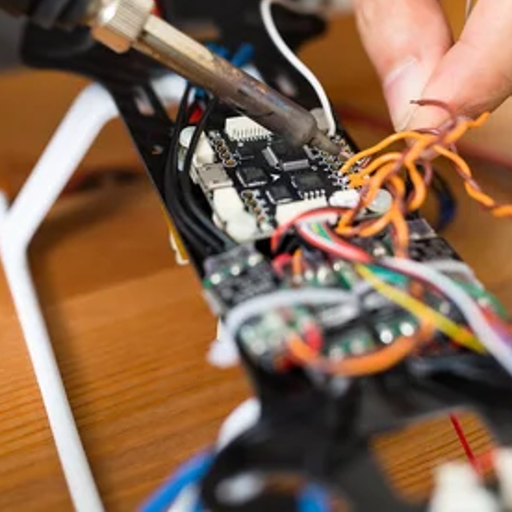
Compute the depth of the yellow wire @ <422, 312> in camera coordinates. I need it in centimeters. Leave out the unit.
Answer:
29.0
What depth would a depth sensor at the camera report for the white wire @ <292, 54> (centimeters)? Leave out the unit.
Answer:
38.8
